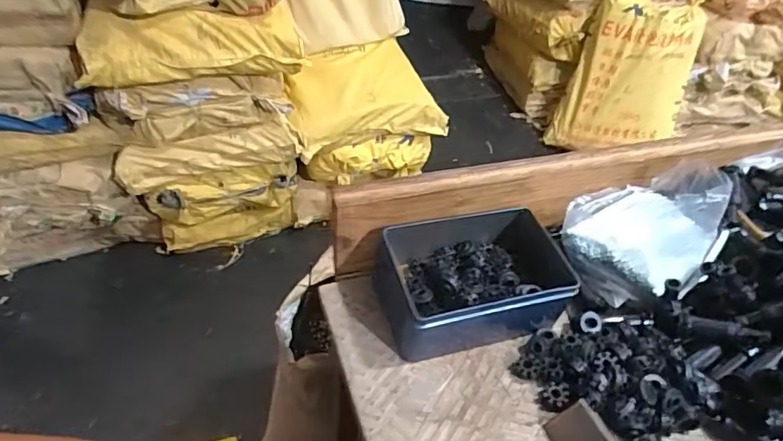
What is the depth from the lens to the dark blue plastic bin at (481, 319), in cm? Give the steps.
Edges: (377, 300), (564, 255)
Real size across the line of sight ≈ 16.9 cm
Size in pixels = √((564 − 377)² + (300 − 255)²) = 192 px
Focal length ≈ 510 px
Depth = focal length × real size / size in pixels = 510 × 16.9 / 192 = 44.9 cm
